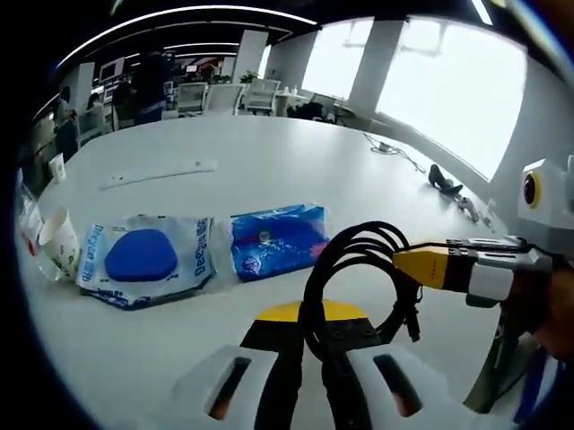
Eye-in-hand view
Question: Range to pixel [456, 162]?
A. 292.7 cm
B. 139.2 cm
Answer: B

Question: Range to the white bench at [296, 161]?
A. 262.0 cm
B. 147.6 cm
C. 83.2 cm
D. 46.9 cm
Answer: D

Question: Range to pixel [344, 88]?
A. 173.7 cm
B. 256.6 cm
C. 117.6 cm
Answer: B

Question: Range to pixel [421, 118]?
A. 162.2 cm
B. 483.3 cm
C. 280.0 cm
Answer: A

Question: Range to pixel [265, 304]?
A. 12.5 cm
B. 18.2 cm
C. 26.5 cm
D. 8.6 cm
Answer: B

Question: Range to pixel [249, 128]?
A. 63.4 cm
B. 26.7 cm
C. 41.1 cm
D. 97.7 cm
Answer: A

